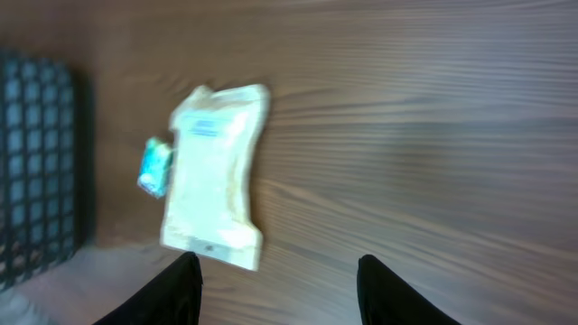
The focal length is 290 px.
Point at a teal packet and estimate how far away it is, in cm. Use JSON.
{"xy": [157, 158], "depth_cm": 41.2}
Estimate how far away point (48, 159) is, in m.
0.451
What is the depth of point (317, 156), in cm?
34.0
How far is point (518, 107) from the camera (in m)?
0.254
